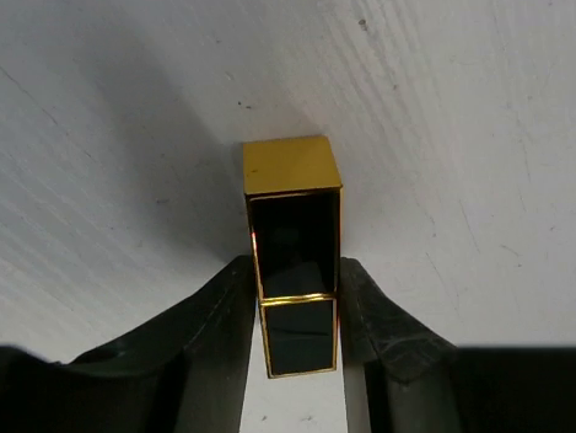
Question: Can you tell how far pixel (241, 96) is from the camera?
A) 119 mm
B) 225 mm
C) 426 mm
Answer: A

Question: Can you tell how far pixel (441, 268) is from the camera?
A) 779 mm
B) 79 mm
C) 363 mm
D) 170 mm
Answer: D

Question: Can you tell how far pixel (491, 367) is from the camera?
A) 17 mm
B) 9 mm
C) 4 mm
D) 32 mm
Answer: D

Question: Can you tell how far pixel (453, 36) is from the camera?
A) 168 mm
B) 116 mm
Answer: B

Question: Can you tell how far pixel (211, 357) is from the camera?
A) 88 mm
B) 52 mm
Answer: A

Question: Can you tell how far pixel (227, 122) is from the camera?
A) 122 mm
B) 74 mm
Answer: A

Question: please estimate depth for pixel (1, 303)
A) 150 mm
B) 88 mm
C) 51 mm
Answer: A

Question: How far from pixel (491, 367) is pixel (241, 96)?
A) 98 mm
B) 47 mm
Answer: A

